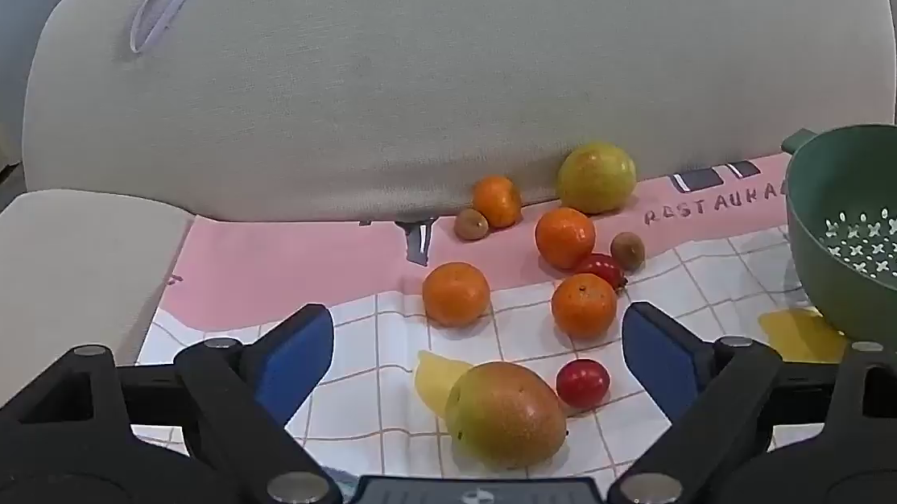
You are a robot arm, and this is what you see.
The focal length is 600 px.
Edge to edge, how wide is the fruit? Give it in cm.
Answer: 4.5 centimeters, roughly.
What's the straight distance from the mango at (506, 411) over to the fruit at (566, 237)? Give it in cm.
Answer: Around 16.3 centimeters.
